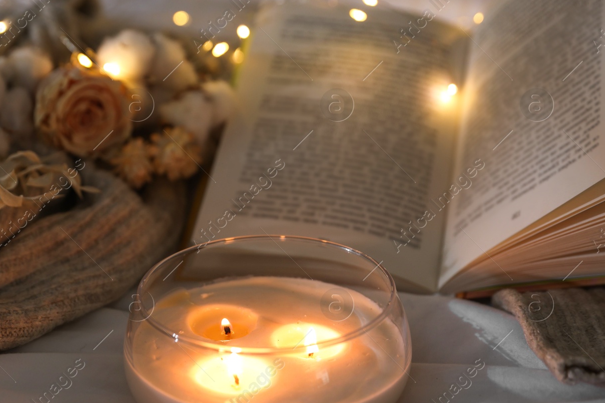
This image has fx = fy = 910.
Input: How far is the book page at (339,135) from me, looking through this camera (cm)?
Output: 58.0
Input: Camera distance of the glass rim at (265,349) (cm)?
Output: 37.9
Input: Report the depth value at pixel (586,341). (in cm)
Output: 43.3
Input: Estimate the distance from the camera to pixel (23,302). (in cm)
Output: 46.4
Input: Give me the direct distance from the glass rim at (265,349) to the book page at (339,135). (in cm)
Output: 23.3
Input: So how far away from us is pixel (104,94) in this picture (cm)?
Output: 54.5
